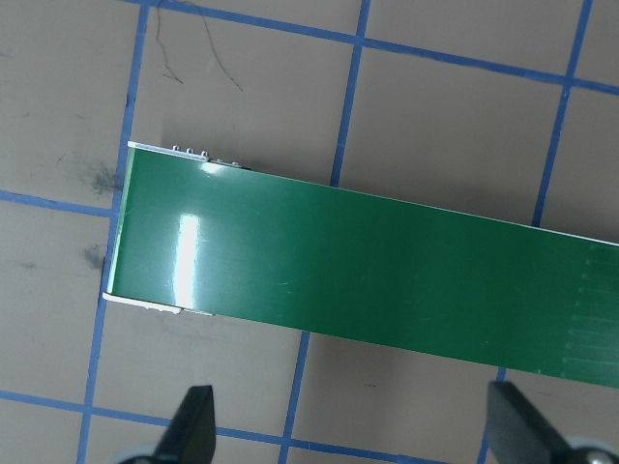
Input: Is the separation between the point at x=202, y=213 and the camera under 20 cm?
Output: No
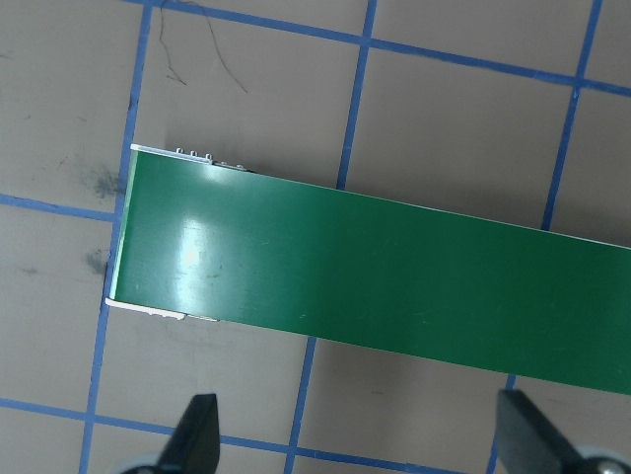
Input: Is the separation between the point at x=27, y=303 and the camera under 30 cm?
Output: No
